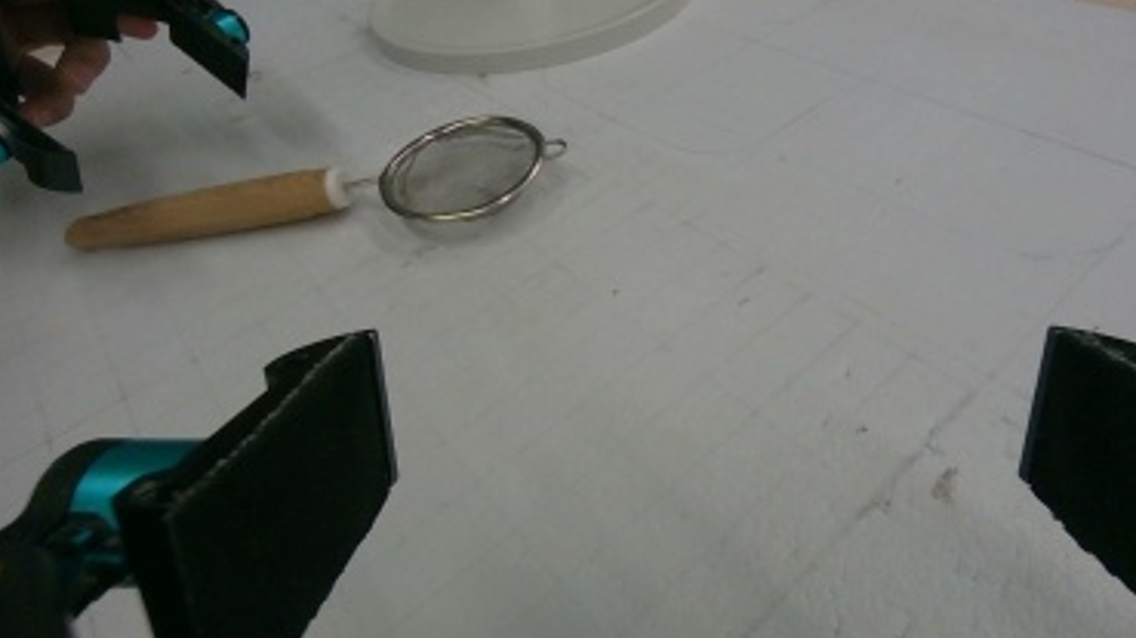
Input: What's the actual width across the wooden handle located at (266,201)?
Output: 2 cm
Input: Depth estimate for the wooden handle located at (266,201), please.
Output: 27 cm
